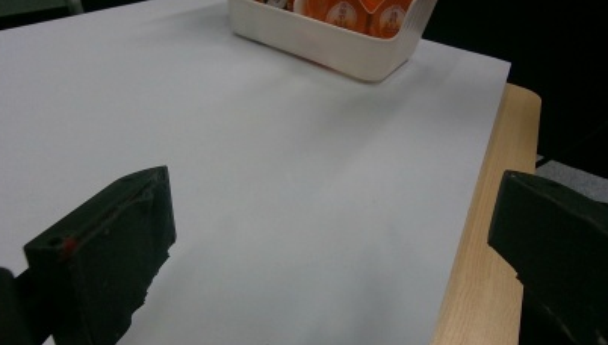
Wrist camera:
- what's the real distance the white plastic basket at (336,46) to the surface at (142,83)
I need it in centimetres.
- 19.6cm
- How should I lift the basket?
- Grip it by the rim and keep it level so the contents don't spill.
- Range to the surface at (514,288)? I need it in centimetres.
- 20.3cm
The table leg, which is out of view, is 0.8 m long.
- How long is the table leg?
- 0.8 m
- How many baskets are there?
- There is one basket.
- Is the distance from the camera to the surface at (257,294) smaller than the distance from the camera to the white plastic basket at (336,46)? Write 1 for yes and 0 for no.
- 1
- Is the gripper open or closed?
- The gripper is open, with nothing between its jaws.
